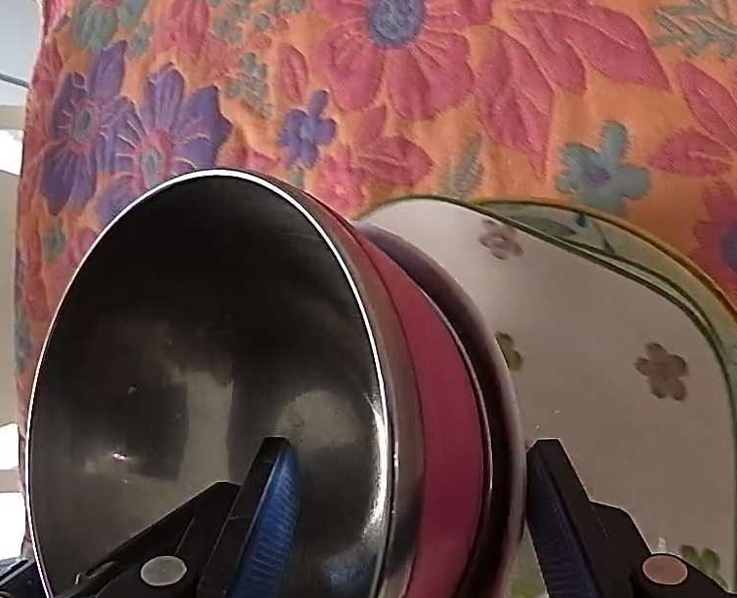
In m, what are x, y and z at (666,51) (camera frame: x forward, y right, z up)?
(0.173, 0.098, 0.083)

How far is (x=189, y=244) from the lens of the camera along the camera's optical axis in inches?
5.44

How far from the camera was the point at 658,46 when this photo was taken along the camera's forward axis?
0.571ft

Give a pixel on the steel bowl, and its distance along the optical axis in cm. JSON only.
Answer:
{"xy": [198, 372], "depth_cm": 15.6}

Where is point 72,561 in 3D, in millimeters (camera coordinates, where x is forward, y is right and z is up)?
(139, -80, -70)

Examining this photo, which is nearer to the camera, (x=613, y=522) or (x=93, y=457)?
(x=613, y=522)

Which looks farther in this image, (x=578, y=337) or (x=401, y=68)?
(x=401, y=68)

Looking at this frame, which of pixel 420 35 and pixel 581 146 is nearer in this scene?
pixel 581 146

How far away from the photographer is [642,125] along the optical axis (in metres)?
0.177

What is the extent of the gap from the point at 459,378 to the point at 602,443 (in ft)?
0.208

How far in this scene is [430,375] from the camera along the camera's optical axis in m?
0.099

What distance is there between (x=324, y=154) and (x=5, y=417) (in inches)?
15.05

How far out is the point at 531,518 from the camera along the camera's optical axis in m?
0.106

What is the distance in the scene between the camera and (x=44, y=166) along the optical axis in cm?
35.5

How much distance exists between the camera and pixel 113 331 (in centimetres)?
14.4

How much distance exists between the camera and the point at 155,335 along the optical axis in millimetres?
150

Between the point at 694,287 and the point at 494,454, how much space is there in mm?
74

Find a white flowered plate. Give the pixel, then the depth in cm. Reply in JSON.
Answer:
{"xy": [617, 390], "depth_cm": 14.3}

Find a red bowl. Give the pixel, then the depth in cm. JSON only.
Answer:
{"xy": [450, 439], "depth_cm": 9.7}

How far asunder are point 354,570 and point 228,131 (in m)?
0.205
